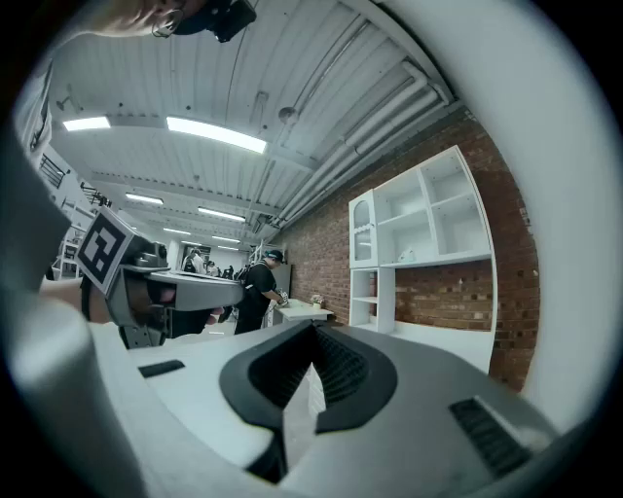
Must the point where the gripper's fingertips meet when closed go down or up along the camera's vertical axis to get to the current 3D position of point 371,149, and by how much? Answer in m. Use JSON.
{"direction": "up", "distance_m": 1.125}

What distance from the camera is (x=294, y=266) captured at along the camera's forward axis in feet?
10.06

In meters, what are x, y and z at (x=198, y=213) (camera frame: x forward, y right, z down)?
(3.755, -3.501, -1.032)

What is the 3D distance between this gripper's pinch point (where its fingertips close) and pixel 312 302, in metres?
1.97

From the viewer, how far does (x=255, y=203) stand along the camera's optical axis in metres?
3.38

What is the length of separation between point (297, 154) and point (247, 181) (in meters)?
1.22

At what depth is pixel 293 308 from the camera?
1.86m

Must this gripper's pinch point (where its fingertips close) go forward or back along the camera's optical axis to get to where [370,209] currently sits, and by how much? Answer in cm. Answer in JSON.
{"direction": "forward", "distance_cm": 101.5}

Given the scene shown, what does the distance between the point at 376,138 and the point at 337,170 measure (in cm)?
62.6

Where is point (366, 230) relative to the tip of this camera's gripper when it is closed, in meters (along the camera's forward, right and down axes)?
(1.034, 0.439, -0.192)

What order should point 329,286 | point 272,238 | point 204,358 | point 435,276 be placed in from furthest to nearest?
point 272,238 > point 329,286 > point 435,276 > point 204,358

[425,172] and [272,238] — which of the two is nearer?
[425,172]

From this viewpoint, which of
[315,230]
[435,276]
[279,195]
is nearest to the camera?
[435,276]

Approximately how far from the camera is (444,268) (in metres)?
0.82

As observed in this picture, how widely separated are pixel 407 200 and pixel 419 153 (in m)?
0.51

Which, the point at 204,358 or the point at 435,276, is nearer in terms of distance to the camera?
the point at 204,358

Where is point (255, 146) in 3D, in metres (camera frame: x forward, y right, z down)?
(1.410, -0.650, -1.144)

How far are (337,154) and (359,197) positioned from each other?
2.117ft

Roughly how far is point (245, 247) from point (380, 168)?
168.63 inches

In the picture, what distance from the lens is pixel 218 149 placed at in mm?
1739

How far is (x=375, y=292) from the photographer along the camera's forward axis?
131.6cm

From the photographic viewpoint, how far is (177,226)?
394.2 cm

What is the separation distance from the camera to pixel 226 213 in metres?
3.08

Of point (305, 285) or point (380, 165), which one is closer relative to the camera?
point (380, 165)

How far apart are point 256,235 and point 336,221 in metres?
3.54

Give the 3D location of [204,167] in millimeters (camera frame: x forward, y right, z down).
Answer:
(2089, -1932, -1425)

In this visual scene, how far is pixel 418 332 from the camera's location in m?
0.83
